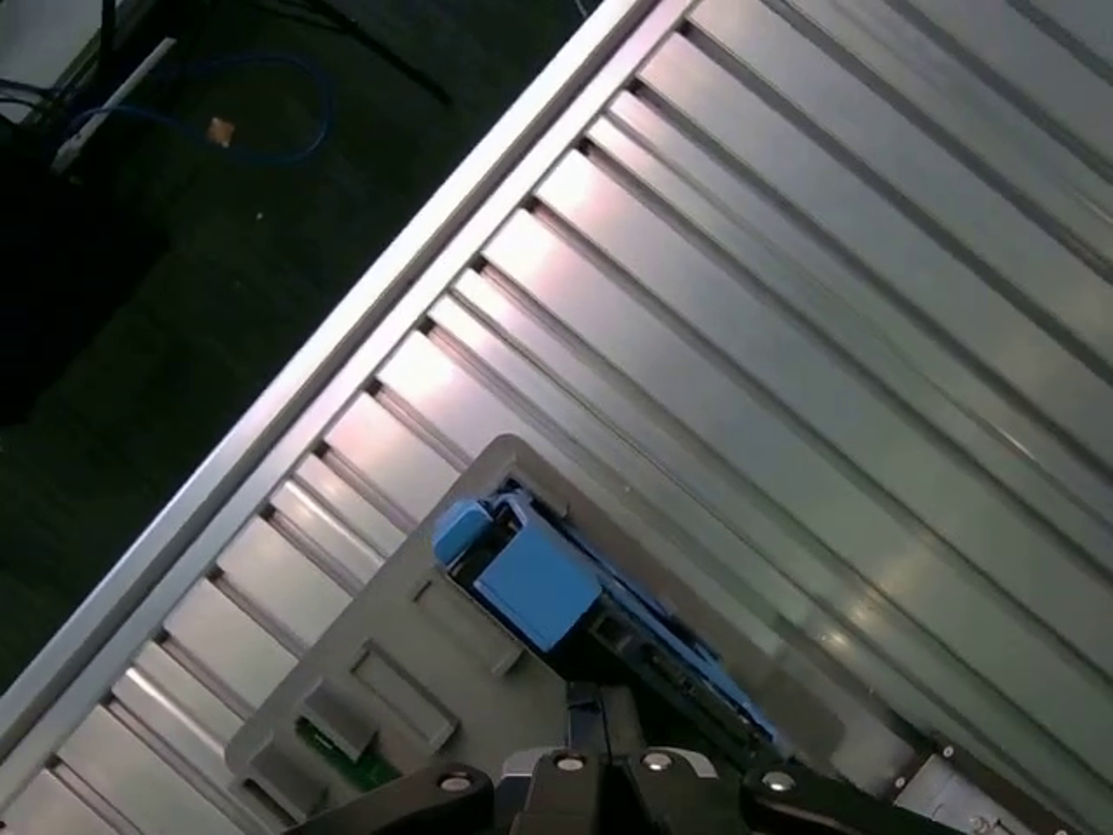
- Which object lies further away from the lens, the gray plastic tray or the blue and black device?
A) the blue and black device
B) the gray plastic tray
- B
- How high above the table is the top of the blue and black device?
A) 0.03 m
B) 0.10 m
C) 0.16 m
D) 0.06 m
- C
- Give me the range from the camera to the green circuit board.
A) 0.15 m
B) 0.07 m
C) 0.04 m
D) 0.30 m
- D
